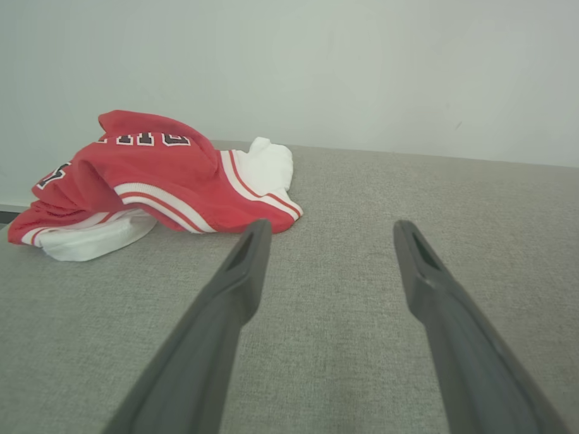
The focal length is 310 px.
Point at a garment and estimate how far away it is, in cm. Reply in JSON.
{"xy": [150, 174], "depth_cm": 23.9}
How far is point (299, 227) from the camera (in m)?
0.275
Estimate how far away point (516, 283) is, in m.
0.234
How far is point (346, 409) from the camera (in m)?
0.165
